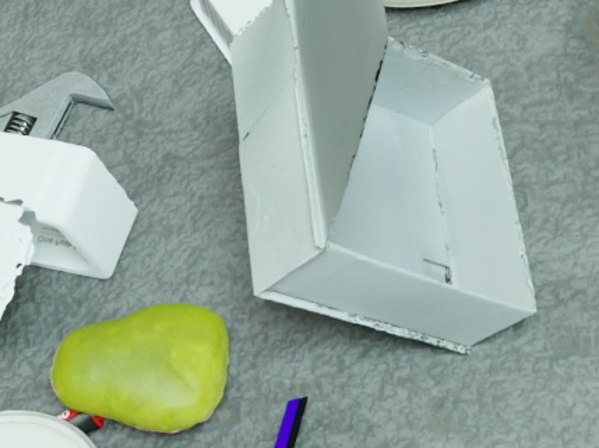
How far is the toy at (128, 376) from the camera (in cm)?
78.2
